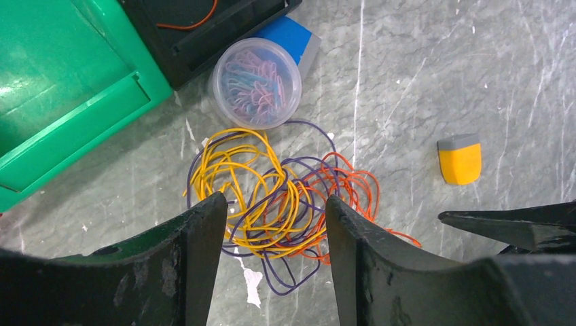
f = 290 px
- How far does the yellow block at pixel <460, 161> sit to either side of the jaws?
- 7 inches right.
- Q: how far are the fingertips from the green bin at pixel <83, 81>?
- 6 inches.
- Distance from the jaw tips to the yellow block at pixel <460, 161> along the approach axis?
- 5 inches.
- Sideways adjustment for the black bin at pixel <187, 51>?
- 2 inches left.
